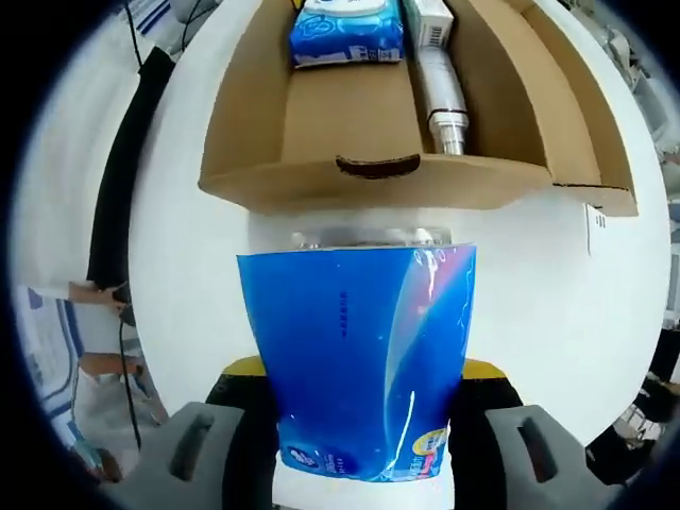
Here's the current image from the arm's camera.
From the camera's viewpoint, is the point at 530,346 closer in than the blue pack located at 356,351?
No

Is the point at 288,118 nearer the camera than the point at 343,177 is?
No

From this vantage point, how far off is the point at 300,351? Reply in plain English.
0.069 metres, roughly.

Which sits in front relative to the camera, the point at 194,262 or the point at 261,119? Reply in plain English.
It looks like the point at 261,119 is nearer.

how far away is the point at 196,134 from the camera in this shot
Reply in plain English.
Looks like 0.171 metres.

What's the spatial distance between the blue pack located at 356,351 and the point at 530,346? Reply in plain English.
Just about 0.193 metres.

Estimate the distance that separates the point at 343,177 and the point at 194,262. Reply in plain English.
Best guess: 0.182 metres.

